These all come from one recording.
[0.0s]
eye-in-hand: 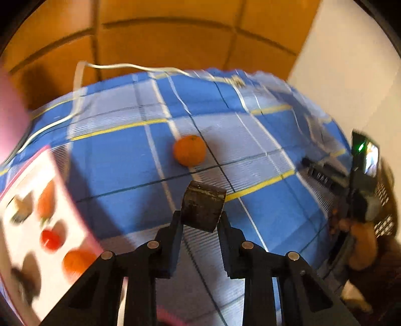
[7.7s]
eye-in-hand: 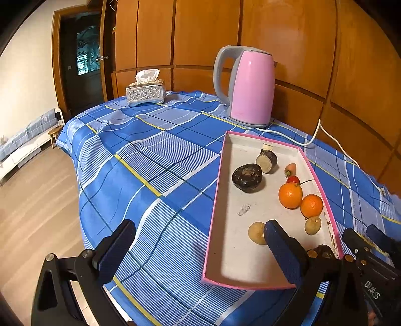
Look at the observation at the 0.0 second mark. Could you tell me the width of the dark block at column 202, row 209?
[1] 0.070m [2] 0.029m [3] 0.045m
2
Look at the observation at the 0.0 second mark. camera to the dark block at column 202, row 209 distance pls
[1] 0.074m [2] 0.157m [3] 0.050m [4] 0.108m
4
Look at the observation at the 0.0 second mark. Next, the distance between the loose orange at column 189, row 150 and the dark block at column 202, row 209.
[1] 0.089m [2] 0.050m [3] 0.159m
1
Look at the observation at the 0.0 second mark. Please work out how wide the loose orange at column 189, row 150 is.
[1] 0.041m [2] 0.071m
1
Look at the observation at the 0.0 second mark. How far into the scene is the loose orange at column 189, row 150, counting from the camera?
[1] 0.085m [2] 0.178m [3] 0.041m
2
